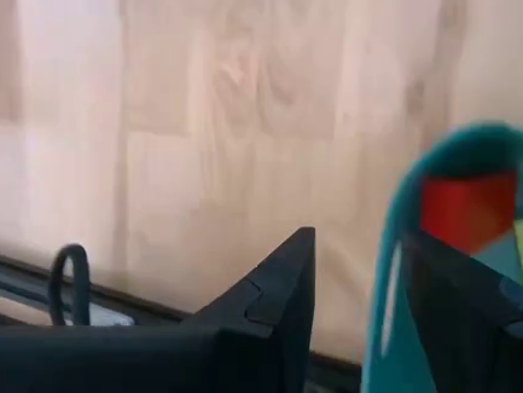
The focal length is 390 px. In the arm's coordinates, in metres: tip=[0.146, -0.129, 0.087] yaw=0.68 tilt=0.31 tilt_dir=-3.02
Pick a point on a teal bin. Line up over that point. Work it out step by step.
Teal bin: at (402, 217)
Where the gripper would land: (390, 180)
Gap right in the picture ≈ 0.011 m
Gap up in the picture ≈ 0.001 m
Picture right, in the arm's axes = (cos(yaw), sin(yaw)) = (cos(0.68), sin(0.68)) = (0.778, 0.629)
Picture up, in the arm's axes = (-sin(yaw), cos(yaw)) = (-0.629, 0.778)
Move = gap right · picture right + gap up · picture up = 0.011 · (0.778, 0.629) + 0.001 · (-0.629, 0.778) = (0.008, 0.008) m
Target = tip + move = (0.146, -0.129) + (0.008, 0.008) = (0.154, -0.121) m
Length of the move = √(0.008² + 0.008²) = 0.011 m
Lined up already (within 0.02 m)? 0.011 < 0.02, so yes
